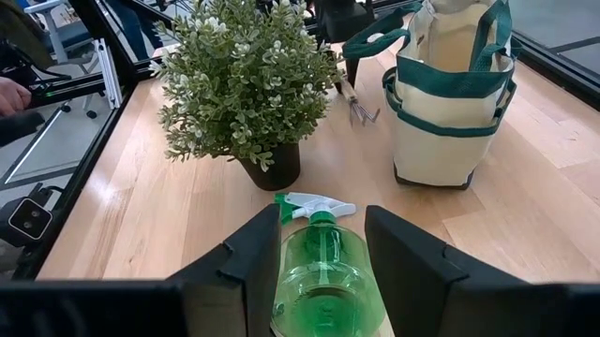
Along the tool axis, the green spray bottle seen at 322,271 sits beyond the tool tip by 7.1 centimetres.
From the hand camera's perspective, the green spray bottle seen at 322,271 is offset from the gripper centerline by 8.1 centimetres down.
